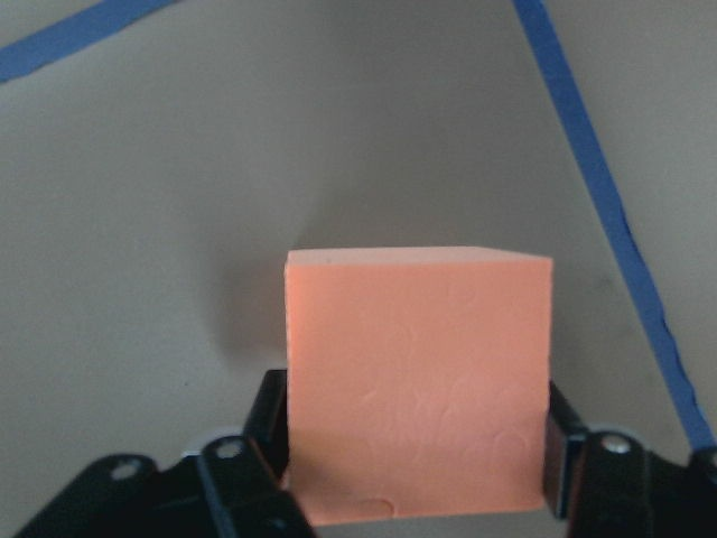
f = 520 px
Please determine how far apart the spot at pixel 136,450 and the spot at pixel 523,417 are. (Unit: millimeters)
Roughly 127 mm

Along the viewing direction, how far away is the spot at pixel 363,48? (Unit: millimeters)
Roughly 168 mm

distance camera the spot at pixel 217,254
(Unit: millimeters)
Roughly 170 mm

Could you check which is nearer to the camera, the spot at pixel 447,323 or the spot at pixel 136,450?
The spot at pixel 447,323

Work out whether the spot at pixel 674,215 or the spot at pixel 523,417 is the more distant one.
The spot at pixel 674,215

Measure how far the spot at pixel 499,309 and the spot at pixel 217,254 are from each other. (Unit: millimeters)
Roughly 95 mm

